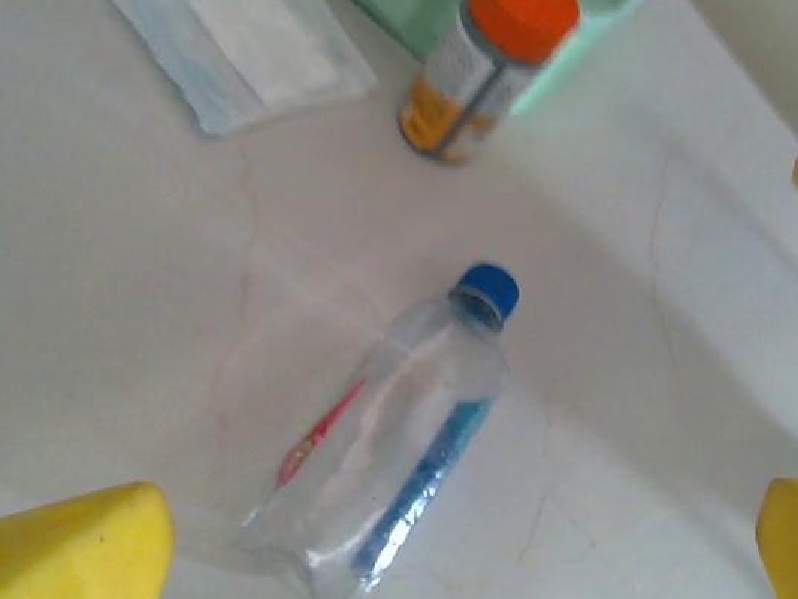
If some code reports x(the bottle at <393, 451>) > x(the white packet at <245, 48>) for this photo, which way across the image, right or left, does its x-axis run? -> Right
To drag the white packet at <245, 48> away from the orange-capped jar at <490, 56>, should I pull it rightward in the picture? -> No
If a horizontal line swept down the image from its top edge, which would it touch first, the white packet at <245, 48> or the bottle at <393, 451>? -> The white packet
